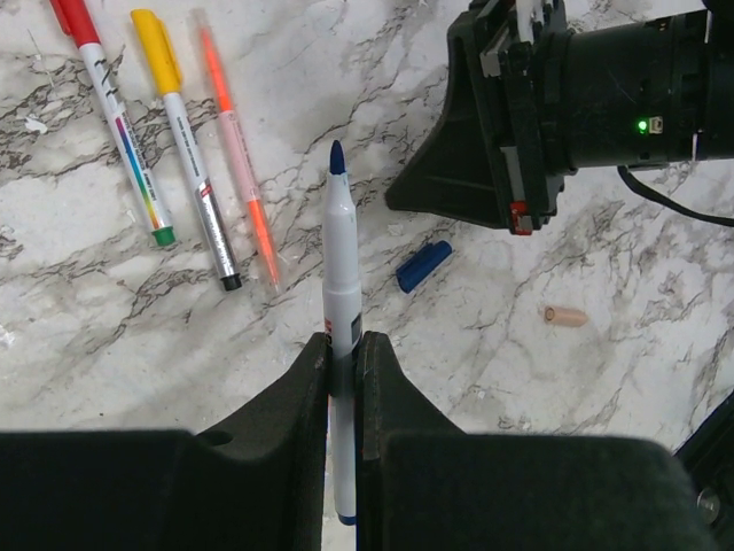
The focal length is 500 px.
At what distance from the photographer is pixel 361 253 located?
29.8 cm

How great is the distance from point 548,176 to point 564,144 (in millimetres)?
16

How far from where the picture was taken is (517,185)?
226mm

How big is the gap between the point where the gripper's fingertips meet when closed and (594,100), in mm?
137

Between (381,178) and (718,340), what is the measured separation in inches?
13.89

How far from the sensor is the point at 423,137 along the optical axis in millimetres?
320

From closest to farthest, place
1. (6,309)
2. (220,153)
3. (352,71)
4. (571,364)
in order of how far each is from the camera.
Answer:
(6,309)
(220,153)
(352,71)
(571,364)

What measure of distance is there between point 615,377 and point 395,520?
0.40 meters

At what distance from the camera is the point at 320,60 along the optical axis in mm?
294

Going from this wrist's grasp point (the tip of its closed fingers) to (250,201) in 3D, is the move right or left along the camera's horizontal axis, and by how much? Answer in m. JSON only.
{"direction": "left", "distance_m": 0.056}

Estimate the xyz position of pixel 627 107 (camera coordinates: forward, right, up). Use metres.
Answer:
(0.189, 0.100, 0.064)

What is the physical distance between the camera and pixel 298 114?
0.940ft

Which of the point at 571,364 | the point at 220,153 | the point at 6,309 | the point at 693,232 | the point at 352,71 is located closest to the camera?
the point at 6,309

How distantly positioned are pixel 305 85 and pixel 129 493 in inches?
11.26

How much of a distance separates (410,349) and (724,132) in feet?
0.63

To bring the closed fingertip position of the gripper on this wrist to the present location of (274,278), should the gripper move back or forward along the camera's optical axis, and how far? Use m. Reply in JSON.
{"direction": "forward", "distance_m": 0.122}

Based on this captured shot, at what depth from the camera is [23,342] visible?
0.741ft

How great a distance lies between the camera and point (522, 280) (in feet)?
1.14

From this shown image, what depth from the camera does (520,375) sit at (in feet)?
1.12

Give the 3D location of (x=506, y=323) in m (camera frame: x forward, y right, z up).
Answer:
(0.340, 0.096, -0.033)

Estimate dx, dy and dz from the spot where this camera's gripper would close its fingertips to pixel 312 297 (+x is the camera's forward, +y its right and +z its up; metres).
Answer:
(0.135, -0.026, 0.008)

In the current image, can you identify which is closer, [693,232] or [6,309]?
[6,309]

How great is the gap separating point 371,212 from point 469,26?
130mm

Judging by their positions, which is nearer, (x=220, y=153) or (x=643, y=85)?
(x=643, y=85)

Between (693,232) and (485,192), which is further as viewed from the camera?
(693,232)

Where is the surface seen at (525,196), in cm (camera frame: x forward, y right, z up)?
(22.3, 7.1, 3.5)

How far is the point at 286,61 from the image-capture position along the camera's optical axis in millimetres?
285
